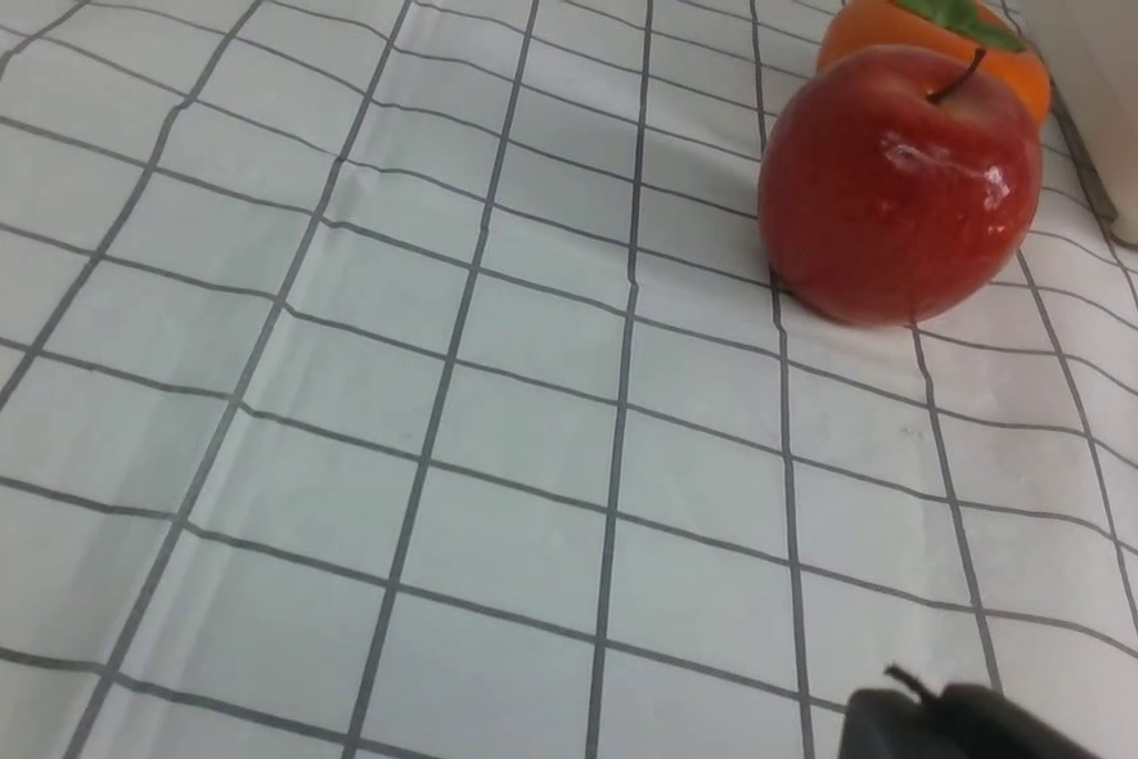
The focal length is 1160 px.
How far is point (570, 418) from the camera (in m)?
0.298
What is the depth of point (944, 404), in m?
0.351
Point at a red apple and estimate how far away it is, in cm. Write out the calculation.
Location: (899, 187)
Edge pixels: (858, 325), (937, 53)
Size in pixels = sqrt((937 - 858)**2 + (325 - 53)**2) = 283 px
Actual size ~ 7.8 cm
Distance = focal length * actual size / size in pixels = 1160 * 7.8 / 283 = 32.0 cm
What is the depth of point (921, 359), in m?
0.364
